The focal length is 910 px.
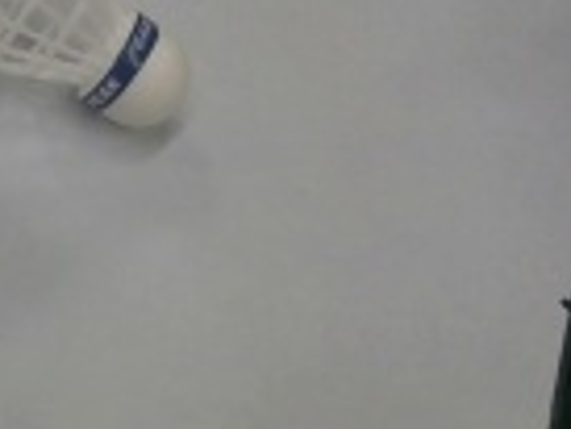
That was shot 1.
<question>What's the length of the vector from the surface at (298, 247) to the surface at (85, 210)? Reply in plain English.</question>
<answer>Close to 58 millimeters.</answer>
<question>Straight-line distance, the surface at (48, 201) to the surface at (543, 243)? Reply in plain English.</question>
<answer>About 148 millimeters, straight-line.</answer>
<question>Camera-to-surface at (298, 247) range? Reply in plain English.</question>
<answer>Its depth is about 242 millimeters.</answer>
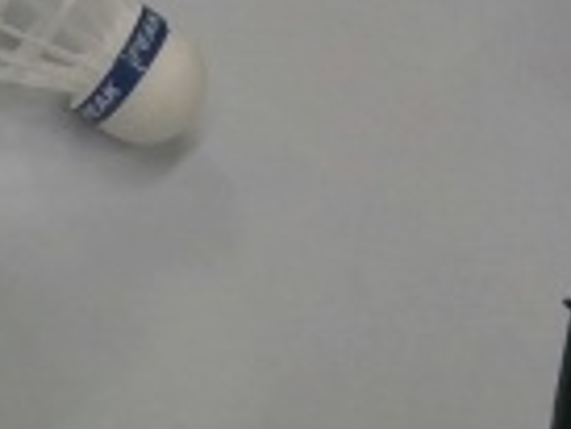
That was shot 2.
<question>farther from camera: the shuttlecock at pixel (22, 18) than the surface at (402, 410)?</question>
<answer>no</answer>
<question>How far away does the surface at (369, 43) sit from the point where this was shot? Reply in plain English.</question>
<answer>I'd say 248 millimeters.</answer>
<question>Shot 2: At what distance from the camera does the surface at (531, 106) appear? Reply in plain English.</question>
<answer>Somewhere near 263 millimeters.</answer>
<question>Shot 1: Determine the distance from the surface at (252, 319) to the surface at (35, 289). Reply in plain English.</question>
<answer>approx 54 millimeters</answer>
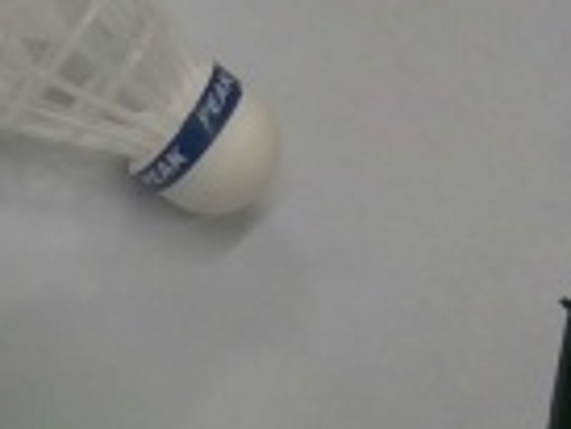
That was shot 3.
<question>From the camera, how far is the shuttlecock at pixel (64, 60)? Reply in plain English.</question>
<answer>Its depth is about 147 millimeters.</answer>
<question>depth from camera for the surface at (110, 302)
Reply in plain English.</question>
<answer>Roughly 164 millimeters from the viewpoint.</answer>
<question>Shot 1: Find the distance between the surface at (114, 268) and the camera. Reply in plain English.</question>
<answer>About 213 millimeters.</answer>
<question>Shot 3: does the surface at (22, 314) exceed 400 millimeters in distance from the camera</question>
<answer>no</answer>
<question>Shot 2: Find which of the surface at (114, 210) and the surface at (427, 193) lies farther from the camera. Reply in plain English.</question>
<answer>My answer is the surface at (427, 193).</answer>
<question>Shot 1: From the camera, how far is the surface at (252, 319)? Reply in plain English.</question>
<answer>I'd say 225 millimeters.</answer>
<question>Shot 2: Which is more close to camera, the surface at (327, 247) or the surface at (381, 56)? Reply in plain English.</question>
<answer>I'd say the surface at (327, 247).</answer>
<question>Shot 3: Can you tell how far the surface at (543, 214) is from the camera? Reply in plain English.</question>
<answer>About 224 millimeters from the camera.</answer>
